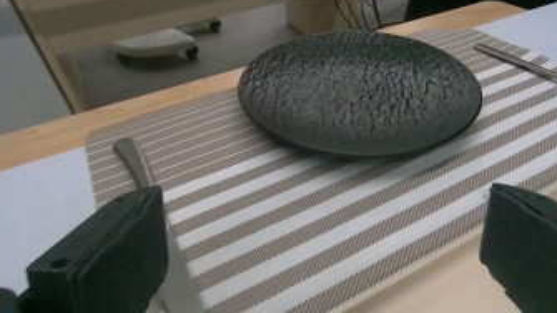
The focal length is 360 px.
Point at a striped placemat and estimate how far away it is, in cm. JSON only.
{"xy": [301, 225], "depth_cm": 23.3}
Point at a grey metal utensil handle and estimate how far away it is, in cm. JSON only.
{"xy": [554, 75], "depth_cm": 34.5}
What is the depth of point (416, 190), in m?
0.251
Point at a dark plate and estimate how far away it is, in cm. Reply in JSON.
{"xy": [353, 92], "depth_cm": 32.8}
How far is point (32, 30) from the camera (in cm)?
107.6
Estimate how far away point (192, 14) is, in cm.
129.0
